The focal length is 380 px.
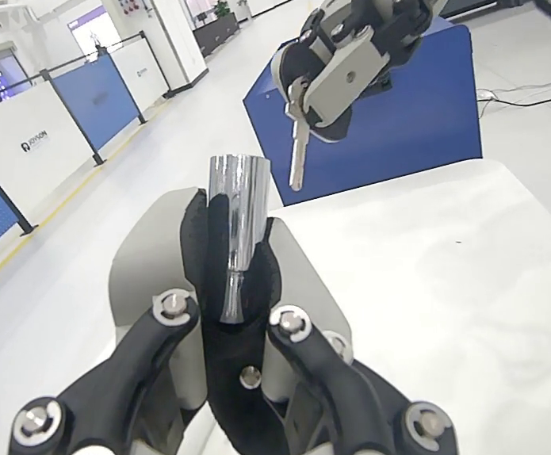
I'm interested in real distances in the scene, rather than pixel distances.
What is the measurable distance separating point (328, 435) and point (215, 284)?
5.2cm

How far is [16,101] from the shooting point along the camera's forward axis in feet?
11.31

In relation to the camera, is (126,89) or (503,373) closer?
(503,373)

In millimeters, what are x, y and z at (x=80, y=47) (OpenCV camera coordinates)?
(-3355, -3113, 6159)

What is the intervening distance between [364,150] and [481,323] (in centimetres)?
42.7

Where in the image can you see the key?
[296,150]

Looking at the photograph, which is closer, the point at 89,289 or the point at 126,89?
the point at 89,289

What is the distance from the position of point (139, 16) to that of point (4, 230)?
4.00 meters

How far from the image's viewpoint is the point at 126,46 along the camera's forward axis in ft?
17.61

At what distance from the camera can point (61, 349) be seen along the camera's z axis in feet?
5.42

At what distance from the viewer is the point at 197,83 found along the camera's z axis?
21.384 feet

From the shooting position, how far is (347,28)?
20.1 centimetres

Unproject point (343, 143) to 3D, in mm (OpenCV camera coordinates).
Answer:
(133, -164, 762)

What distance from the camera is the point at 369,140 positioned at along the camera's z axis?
0.75 m

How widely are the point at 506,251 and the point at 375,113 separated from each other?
34.7cm

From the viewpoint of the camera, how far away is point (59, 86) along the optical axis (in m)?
4.04

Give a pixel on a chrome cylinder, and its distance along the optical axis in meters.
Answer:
[237, 221], 0.109 meters

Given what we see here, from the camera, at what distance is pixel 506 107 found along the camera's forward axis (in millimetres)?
2164

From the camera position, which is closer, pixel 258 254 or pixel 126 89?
pixel 258 254
